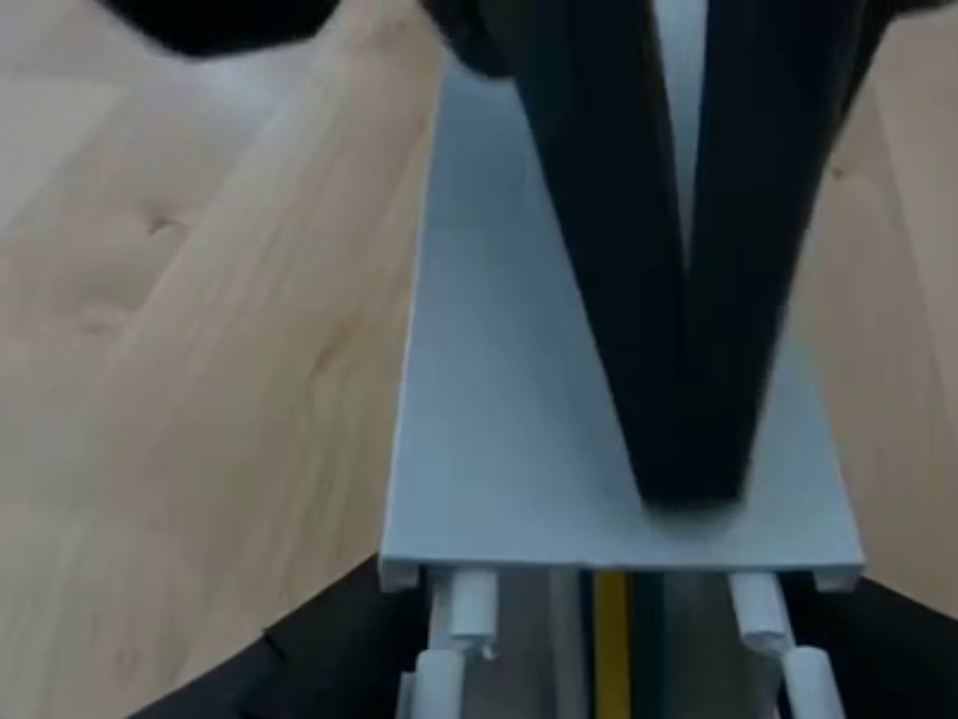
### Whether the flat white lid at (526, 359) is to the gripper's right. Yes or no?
no

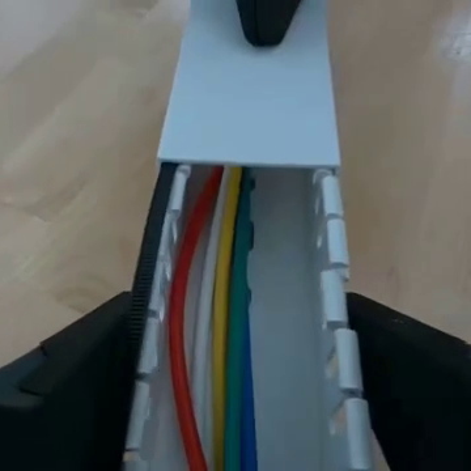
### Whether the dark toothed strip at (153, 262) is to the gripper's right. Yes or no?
no

